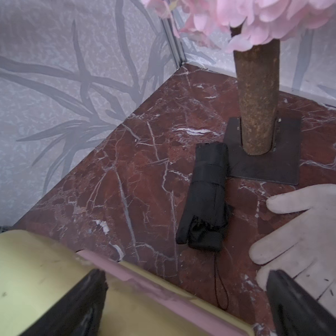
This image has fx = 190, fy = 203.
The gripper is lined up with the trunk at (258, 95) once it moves four inches right and two inches up.
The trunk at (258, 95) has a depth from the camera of ten inches.
